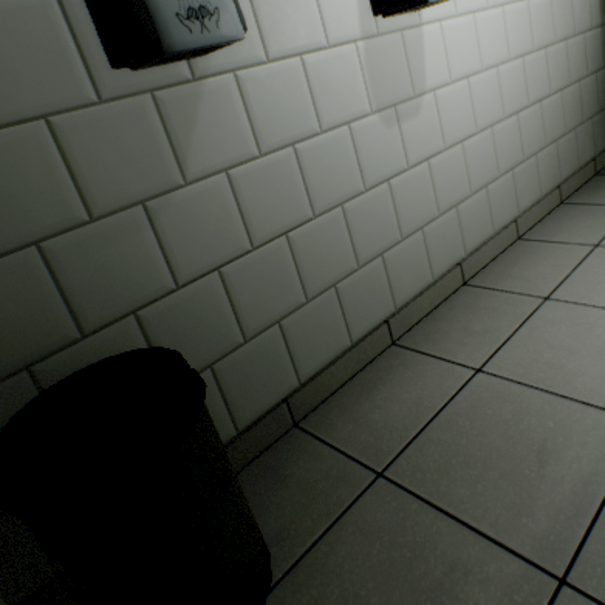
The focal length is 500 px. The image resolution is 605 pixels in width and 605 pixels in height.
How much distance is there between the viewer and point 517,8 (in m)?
2.13

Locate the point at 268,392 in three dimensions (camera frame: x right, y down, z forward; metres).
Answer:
(-0.10, 0.27, 1.63)

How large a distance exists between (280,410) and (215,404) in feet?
0.75

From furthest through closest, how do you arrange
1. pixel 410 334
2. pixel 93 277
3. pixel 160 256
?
pixel 410 334 > pixel 160 256 > pixel 93 277

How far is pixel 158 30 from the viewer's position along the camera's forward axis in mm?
1006

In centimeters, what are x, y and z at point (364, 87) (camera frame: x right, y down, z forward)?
(22, -76, 164)

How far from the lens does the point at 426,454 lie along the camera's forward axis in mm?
1409

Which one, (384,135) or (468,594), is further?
(384,135)

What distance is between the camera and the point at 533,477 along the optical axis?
1.23m

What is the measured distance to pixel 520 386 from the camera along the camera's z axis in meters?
1.51

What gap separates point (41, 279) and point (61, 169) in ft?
0.83

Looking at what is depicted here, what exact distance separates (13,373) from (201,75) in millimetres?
849

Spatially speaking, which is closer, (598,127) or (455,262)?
(455,262)

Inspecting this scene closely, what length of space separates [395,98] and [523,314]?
952 mm

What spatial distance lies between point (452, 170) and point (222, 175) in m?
1.09

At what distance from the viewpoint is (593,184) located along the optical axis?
2.74 m

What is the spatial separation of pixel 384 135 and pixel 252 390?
1.00 m

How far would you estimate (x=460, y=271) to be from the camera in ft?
6.99

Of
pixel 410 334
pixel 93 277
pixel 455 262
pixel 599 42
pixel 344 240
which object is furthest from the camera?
pixel 599 42

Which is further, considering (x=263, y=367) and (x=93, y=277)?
(x=263, y=367)

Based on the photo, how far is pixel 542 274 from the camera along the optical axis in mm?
2034

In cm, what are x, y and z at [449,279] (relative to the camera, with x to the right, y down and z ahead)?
(64, -11, 209)

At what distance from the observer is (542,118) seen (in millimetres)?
2413
